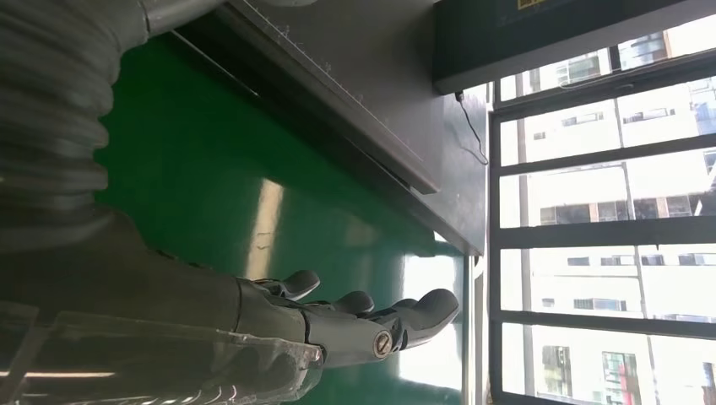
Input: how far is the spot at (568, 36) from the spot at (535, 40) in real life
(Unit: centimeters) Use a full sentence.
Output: The actual distance between the spot at (535, 40) and the spot at (568, 36) is close to 3.7cm.
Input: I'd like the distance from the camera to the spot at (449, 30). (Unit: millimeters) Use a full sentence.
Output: The distance from the camera to the spot at (449, 30) is 530mm.
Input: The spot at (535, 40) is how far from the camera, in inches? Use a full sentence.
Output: The camera sees the spot at (535, 40) at a depth of 17.9in.
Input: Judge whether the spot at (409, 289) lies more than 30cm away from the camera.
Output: yes
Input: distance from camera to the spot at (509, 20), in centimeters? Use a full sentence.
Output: In camera coordinates, the spot at (509, 20) has a depth of 47.9cm.
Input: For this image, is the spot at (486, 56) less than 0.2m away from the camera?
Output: no
